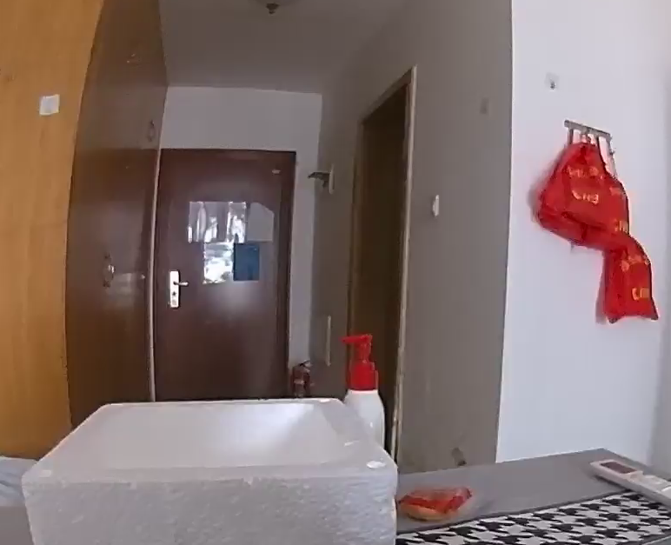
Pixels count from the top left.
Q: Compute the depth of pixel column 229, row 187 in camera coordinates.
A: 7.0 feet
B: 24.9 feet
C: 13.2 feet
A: C: 13.2 feet
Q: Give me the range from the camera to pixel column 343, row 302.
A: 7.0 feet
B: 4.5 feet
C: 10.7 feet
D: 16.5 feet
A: C: 10.7 feet
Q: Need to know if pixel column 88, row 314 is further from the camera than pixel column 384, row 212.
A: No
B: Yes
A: A: No
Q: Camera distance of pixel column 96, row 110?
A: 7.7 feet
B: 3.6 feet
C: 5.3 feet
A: C: 5.3 feet
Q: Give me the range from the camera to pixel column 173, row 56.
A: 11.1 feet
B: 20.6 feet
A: A: 11.1 feet
